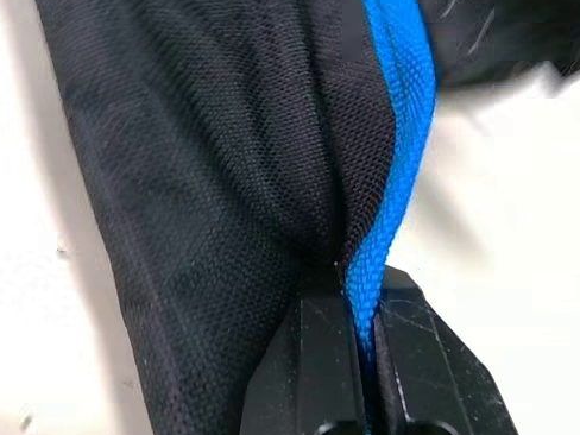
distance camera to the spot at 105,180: 0.084 m
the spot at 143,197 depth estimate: 0.084 m
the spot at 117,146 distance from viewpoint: 0.085 m
